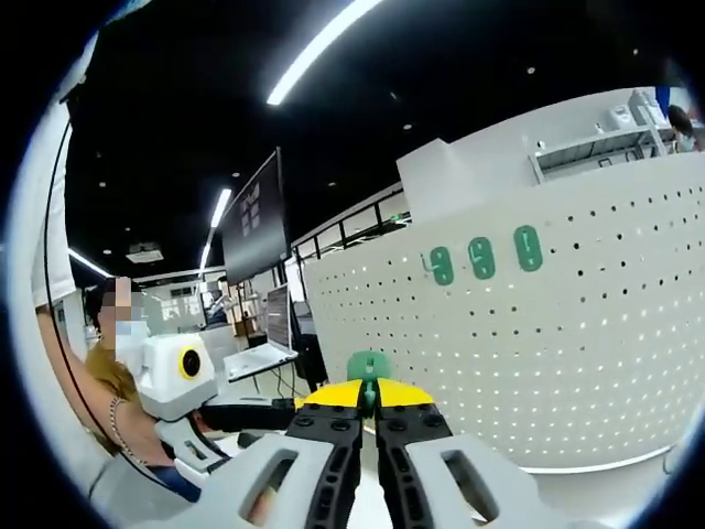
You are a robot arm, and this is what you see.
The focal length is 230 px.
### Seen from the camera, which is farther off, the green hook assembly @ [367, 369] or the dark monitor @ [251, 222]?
The dark monitor.

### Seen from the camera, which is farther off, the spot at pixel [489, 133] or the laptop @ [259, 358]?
The spot at pixel [489, 133].

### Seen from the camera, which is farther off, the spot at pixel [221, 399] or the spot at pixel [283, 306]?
The spot at pixel [283, 306].

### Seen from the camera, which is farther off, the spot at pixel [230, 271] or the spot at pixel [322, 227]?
The spot at pixel [322, 227].

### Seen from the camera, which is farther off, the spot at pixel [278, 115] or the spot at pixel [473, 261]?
The spot at pixel [278, 115].

